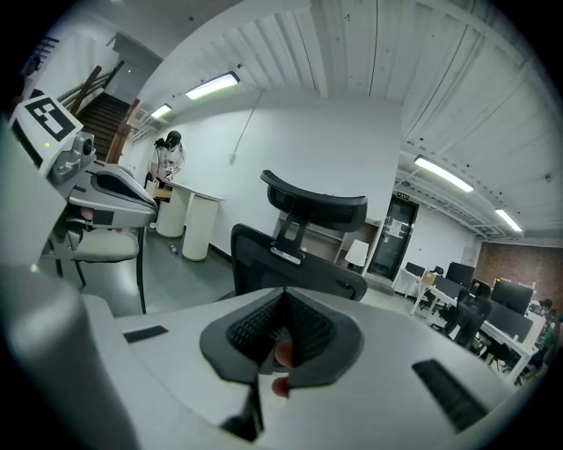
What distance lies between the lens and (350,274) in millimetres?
324

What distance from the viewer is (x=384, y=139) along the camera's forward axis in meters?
1.034

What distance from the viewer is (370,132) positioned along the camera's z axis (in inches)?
42.55

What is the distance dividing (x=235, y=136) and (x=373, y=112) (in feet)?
5.849

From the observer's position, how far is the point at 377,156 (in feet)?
3.480

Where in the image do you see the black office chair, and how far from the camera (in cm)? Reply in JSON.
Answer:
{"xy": [265, 259], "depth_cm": 42.0}

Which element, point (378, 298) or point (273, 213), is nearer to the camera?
point (273, 213)

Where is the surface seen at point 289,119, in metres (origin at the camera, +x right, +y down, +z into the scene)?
(0.065, -1.268, 1.371)

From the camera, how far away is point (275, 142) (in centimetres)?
141.0

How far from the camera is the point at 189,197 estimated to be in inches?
62.60

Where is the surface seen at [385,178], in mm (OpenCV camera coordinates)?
(949, -427, 1036)

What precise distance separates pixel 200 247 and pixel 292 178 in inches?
48.50

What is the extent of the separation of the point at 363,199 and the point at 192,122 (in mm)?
3530

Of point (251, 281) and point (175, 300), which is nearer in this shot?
point (251, 281)

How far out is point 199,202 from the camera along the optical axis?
3.963 ft

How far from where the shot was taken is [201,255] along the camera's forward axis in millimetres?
1335

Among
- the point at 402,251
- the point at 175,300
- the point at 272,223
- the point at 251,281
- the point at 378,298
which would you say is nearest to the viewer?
the point at 251,281

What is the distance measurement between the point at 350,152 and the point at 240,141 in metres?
1.385
